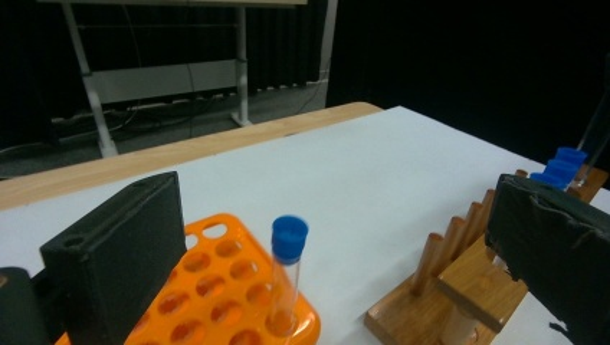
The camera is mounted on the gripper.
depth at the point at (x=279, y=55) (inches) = 94.8
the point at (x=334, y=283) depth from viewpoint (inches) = 10.2
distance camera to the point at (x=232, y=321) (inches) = 7.0
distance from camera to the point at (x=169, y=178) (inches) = 3.2
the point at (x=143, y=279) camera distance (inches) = 2.7
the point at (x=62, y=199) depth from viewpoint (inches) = 12.6
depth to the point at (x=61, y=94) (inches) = 68.8
